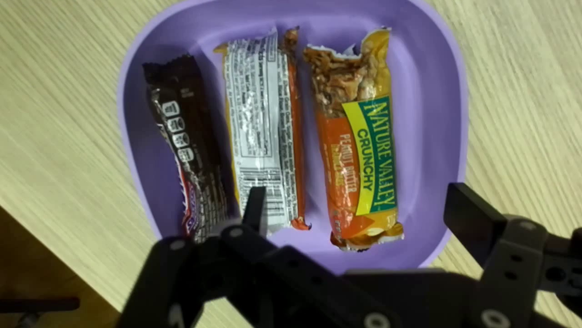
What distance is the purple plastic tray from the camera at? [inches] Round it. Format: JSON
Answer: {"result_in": 7}
